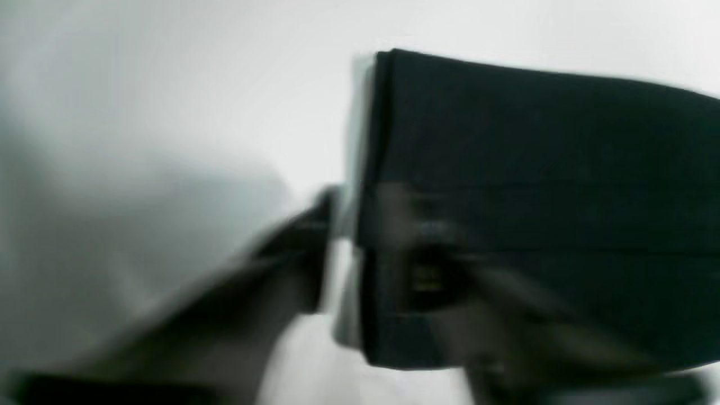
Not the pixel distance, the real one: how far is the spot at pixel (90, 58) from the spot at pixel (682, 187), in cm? ~36.2 centimeters
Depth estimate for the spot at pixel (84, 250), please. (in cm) ~16.5 centimeters
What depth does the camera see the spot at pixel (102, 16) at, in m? ~0.184 meters
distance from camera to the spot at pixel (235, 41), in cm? ~18.6 centimeters
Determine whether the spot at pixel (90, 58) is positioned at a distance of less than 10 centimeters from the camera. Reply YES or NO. NO
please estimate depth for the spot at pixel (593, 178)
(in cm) ~17.7 centimeters
